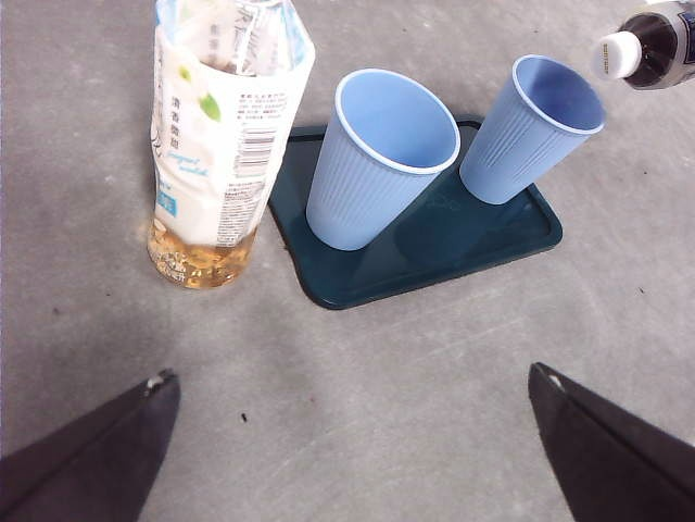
1. How far in front of the tool tip does the cap seen at (x=620, y=52) sit along the tool axis, ignoring sideways offset? Say it as you would aloud.
Thirteen inches.
2. How far does the cap seen at (x=620, y=52) sit to either side of the jaws? Say it as you would aloud.
Right: eight inches.
3. How far up or down in the gripper frame must the TCP shift to be aligned with the cap seen at (x=620, y=52)? Say it as you would aloud.
Up: three inches.
